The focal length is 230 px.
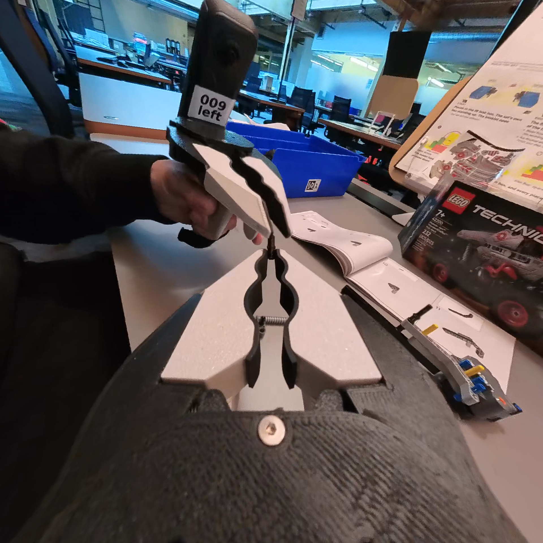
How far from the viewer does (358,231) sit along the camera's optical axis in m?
0.465

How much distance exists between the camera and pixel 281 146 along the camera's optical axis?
25.37 inches

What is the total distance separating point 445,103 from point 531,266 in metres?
0.398

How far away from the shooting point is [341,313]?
0.085m

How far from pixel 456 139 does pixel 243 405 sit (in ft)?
1.951

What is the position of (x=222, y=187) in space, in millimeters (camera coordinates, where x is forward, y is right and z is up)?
(154, -33, 57)

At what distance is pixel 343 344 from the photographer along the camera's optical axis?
74 mm

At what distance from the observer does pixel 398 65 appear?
1.601m

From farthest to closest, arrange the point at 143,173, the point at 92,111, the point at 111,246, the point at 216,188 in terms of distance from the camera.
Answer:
the point at 92,111, the point at 111,246, the point at 143,173, the point at 216,188

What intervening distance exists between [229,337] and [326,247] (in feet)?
0.920

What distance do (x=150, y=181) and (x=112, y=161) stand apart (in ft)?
0.166

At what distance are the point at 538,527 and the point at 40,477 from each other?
1.149 ft

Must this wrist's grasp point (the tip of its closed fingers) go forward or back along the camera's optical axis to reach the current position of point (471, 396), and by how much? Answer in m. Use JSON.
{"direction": "forward", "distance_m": 0.028}

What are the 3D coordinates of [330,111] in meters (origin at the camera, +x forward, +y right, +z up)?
(4.345, 1.125, 3.045)

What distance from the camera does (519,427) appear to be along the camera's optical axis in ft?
0.673

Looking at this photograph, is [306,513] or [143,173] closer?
[306,513]

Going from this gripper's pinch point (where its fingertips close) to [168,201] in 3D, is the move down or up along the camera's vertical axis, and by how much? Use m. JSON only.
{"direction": "up", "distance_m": 0.059}

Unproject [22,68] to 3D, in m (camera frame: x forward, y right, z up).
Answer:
(0.751, -0.821, 0.670)

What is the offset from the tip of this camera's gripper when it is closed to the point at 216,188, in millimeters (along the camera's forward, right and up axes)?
(6, -38, 43)

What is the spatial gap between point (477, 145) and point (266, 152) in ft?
1.420

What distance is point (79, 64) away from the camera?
6.727 ft

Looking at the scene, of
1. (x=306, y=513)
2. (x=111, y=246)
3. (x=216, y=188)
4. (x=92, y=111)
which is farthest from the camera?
(x=92, y=111)

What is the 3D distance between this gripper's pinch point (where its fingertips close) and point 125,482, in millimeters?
126

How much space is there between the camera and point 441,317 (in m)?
0.301

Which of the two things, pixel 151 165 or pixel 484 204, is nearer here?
pixel 151 165

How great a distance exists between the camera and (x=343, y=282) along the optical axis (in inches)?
12.51
